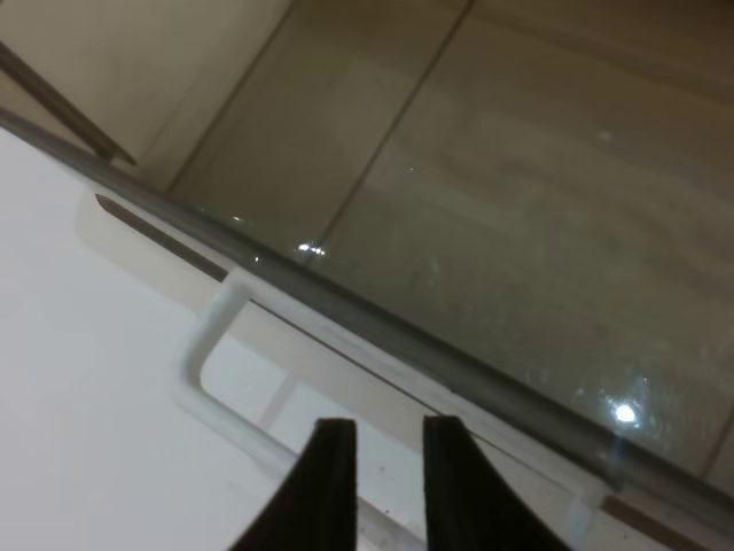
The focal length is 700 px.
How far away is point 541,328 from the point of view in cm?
21.8

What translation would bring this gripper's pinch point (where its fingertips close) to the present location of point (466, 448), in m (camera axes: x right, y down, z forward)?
(0.012, -0.005, -0.018)

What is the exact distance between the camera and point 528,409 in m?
0.133

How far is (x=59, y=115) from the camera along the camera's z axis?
219mm

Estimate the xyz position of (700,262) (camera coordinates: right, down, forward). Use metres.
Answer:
(0.100, -0.004, 0.213)

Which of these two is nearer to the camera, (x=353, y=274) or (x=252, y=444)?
(x=252, y=444)

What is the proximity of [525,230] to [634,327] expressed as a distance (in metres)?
0.045

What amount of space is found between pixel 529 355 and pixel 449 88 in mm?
100

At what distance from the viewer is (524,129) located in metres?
0.239

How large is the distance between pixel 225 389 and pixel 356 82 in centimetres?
12.1

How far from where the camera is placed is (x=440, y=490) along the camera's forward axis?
94mm

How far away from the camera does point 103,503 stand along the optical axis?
230mm

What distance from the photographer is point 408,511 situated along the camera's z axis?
0.209m

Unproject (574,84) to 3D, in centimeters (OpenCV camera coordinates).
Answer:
(7.0, -6.6, 24.0)

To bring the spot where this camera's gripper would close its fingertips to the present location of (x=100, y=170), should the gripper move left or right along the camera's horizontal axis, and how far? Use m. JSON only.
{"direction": "left", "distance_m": 0.065}

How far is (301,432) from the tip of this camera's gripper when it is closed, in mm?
108

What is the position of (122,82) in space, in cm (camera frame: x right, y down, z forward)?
(-8.3, -6.5, 23.7)

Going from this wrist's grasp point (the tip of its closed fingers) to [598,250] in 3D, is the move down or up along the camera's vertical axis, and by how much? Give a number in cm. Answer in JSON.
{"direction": "up", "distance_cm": 3.8}

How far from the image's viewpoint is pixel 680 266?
21.4cm

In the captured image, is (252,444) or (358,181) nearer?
(252,444)

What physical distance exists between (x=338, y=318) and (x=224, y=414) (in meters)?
0.039

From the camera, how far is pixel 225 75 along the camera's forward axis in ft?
0.878

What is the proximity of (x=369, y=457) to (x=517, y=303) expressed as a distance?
6.7 centimetres

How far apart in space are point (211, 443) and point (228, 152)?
4.18 inches
